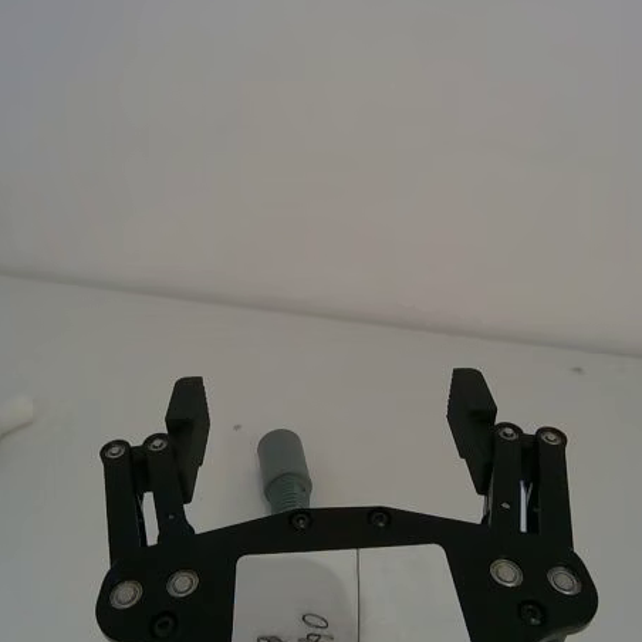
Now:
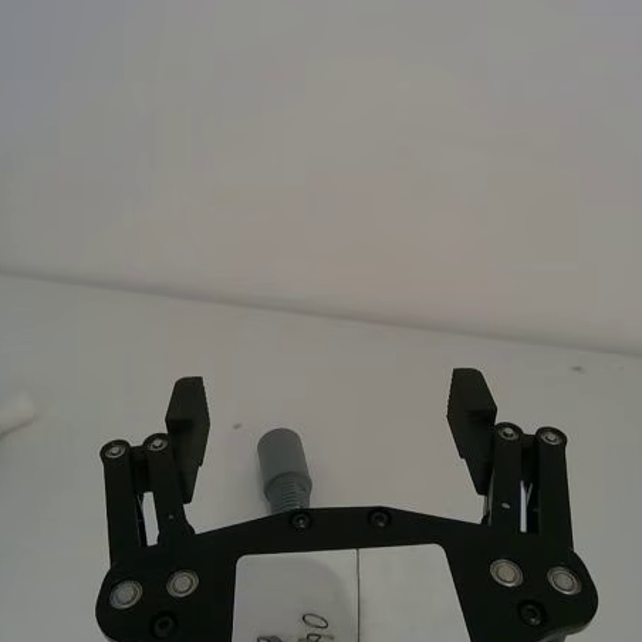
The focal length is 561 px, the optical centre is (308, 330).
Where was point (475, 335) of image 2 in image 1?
[475, 336]
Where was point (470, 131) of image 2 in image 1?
[470, 132]
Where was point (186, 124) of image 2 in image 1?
[186, 126]
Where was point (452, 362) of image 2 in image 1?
[452, 363]
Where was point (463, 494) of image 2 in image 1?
[464, 494]
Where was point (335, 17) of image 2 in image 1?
[335, 19]
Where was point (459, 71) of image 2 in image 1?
[458, 72]
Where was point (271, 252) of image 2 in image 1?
[272, 253]
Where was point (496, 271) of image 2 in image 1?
[496, 272]
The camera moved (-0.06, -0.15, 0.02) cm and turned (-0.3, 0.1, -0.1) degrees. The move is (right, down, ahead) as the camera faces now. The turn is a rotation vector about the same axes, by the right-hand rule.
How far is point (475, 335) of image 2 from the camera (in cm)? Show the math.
Match in image 1: (475, 336)
Lens distortion: small
With the camera's turn undone = (475, 336) rotated by (0.3, -0.1, 0.1) degrees = (474, 333)
Shift in y = 333 - 335 = -2 px, too small to triangulate
Estimated depth ≈ 46.8 cm
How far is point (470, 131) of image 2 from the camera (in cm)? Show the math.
Match in image 1: (470, 132)
Lens distortion: small
With the camera's turn undone = (470, 132) rotated by (0.3, -0.1, 0.1) degrees = (470, 129)
Shift in y = 129 - 131 = -2 px, too small to triangulate
Estimated depth ≈ 38.3 cm
